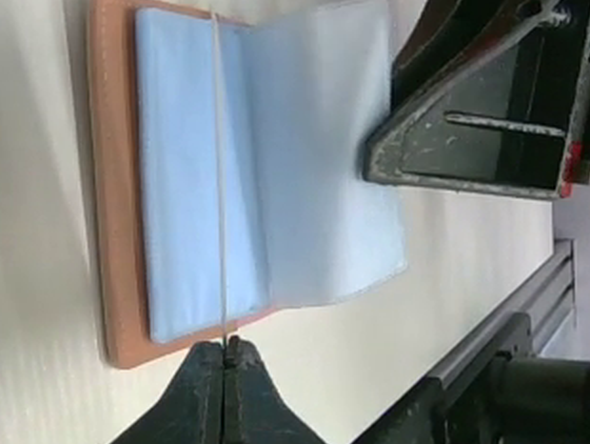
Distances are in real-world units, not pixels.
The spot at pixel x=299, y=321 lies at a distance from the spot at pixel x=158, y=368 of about 8.9 cm.
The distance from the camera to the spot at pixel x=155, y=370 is 21.9 cm.
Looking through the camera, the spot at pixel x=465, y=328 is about 48.5 cm away.
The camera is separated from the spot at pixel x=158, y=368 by 22.1 cm.
